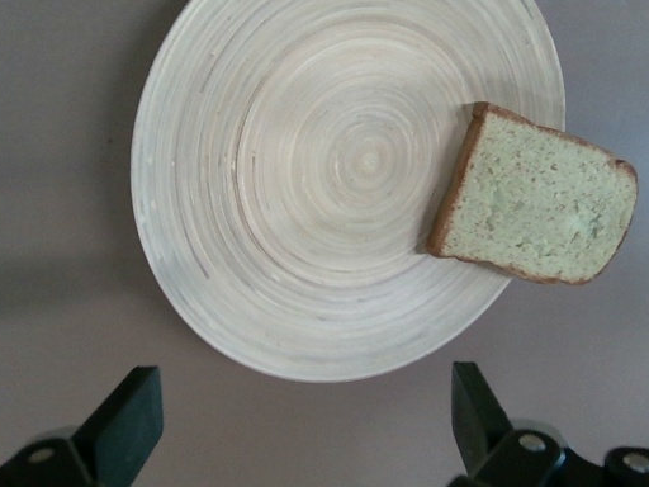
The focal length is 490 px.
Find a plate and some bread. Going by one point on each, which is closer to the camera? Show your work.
Plate: pixel (317, 74), depth: about 30.9 cm
Bread: pixel (536, 204), depth: about 35.9 cm
Compare the depths: 30.9 < 35.9
Closer to the camera: plate
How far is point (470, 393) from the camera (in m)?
0.128
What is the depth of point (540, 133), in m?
0.349
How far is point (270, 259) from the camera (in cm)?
32.2
